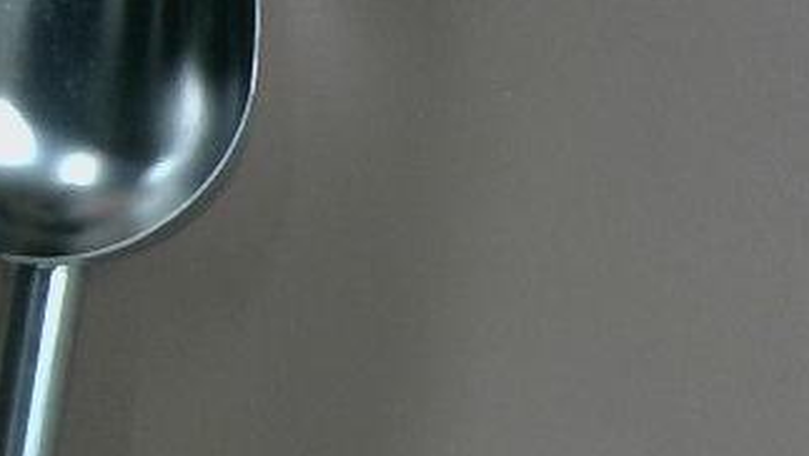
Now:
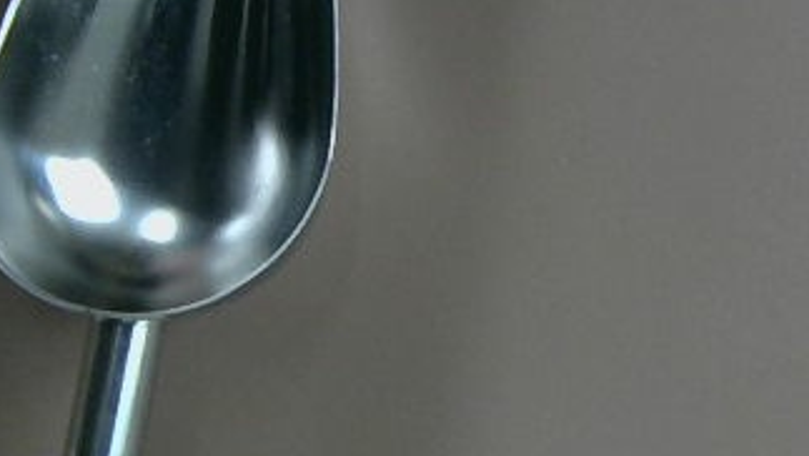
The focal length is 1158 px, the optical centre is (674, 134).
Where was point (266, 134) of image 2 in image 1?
[189, 72]
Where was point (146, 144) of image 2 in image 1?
[67, 86]
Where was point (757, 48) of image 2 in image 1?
out of view
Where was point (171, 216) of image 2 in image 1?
[92, 159]
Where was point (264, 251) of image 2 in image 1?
[187, 190]
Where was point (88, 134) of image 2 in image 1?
[3, 74]
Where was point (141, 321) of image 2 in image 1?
[60, 266]
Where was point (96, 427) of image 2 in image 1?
[15, 378]
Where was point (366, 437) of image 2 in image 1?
[311, 385]
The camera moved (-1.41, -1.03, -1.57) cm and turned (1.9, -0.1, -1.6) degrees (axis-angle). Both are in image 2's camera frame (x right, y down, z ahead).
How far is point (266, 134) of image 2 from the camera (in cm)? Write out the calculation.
Match in image 1: (189, 72)
Lens distortion: small
Corrected for the turn = (189, 72) rotated by (-1.9, 0.1, 1.6) degrees = (193, 97)
Disparity in x = 193 - 266 = -73 px
Pixels from centre = 193 - 674 = -481 px
Depth = (focal length * move right - pixels from centre * move ahead) / disparity = (1158 * (-1.41) - (-481) * (-1.57)) / (-73) = (-1632.78 - 755.17) / (-73) = -2387.95 / (-73) = 32.7 cm
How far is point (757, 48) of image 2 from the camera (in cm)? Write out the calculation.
Match in image 1: out of view, so can't triangulate
Depth by eye: about 35.5 cm
